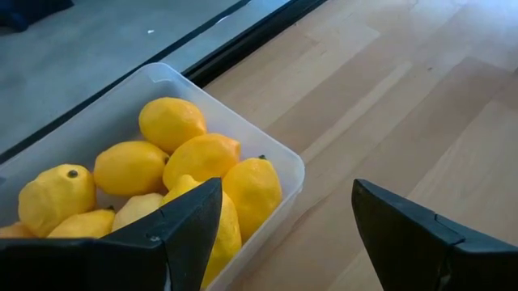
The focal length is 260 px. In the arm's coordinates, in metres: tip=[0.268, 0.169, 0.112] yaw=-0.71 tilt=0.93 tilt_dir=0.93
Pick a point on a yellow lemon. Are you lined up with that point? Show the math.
Yellow lemon: pixel (130, 164)
Going straight down, the gripper lands at: (289, 253)
Error right in the picture ≈ -0.126 m
Error up in the picture ≈ 0.062 m
Picture right, in the arm's axes = (cos(yaw), sin(yaw)) = (cos(-0.71), sin(-0.71)) = (0.758, -0.652)
Picture up, in the arm's axes = (-sin(yaw), cos(yaw)) = (0.652, 0.758)
Move = error right · picture right + error up · picture up = -0.126 · (0.758, -0.652) + 0.062 · (0.652, 0.758) = (-0.055, 0.129) m
Target = tip + move = (0.268, 0.169) + (-0.055, 0.129) = (0.213, 0.298) m
Distance to move = √((-0.055)² + 0.129²) = 0.140 m
Lined up (within 0.02 m)? 0.140 ≥ 0.02, so no
